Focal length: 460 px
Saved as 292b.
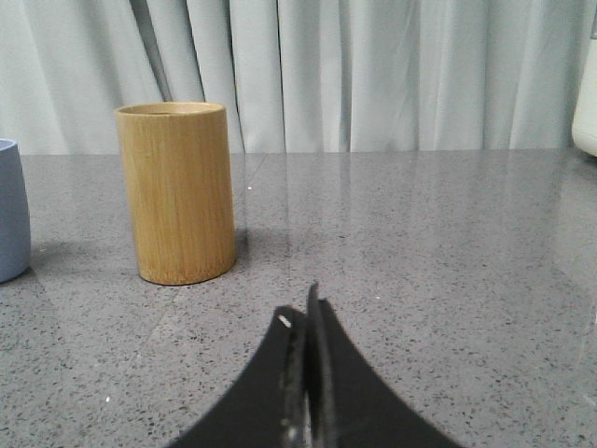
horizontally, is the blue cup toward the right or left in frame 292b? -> Left.
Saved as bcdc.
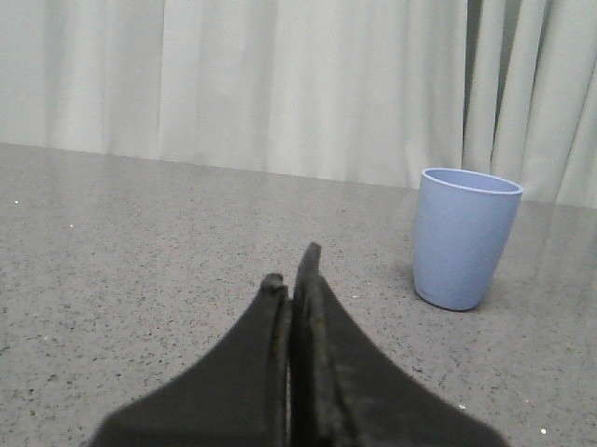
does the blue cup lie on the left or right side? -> Right.
